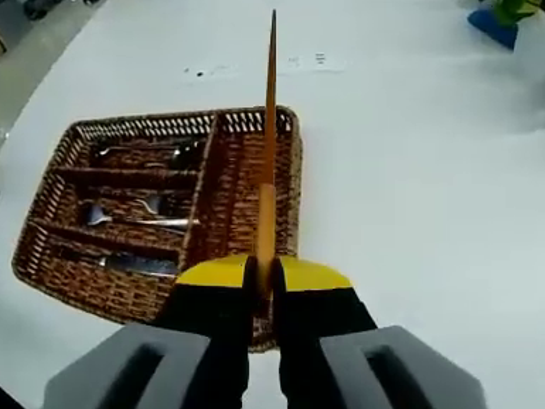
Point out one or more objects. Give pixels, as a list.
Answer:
- thin orange-brown stick-like utensil (271, 132)

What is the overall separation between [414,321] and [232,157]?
0.898ft

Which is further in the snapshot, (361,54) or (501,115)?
(361,54)

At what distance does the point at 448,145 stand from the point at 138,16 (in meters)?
0.777

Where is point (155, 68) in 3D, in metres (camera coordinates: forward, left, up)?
(0.481, 0.220, 0.244)

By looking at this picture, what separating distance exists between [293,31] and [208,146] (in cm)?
30.1

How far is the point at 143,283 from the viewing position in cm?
30.6

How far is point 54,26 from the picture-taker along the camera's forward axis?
2.772 metres

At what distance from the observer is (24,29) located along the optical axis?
9.564 ft

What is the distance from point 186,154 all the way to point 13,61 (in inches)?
173.31

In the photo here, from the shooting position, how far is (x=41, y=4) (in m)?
3.049

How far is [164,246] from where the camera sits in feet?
0.908

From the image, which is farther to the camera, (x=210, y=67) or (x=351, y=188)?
(x=210, y=67)

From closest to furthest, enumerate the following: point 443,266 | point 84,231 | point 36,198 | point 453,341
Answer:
1. point 453,341
2. point 443,266
3. point 84,231
4. point 36,198

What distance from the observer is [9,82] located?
230.1 cm

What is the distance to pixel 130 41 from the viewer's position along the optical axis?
1.819 ft

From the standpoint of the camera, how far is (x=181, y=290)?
0.095 metres

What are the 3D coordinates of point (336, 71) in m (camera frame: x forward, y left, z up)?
(0.400, -0.097, 0.192)
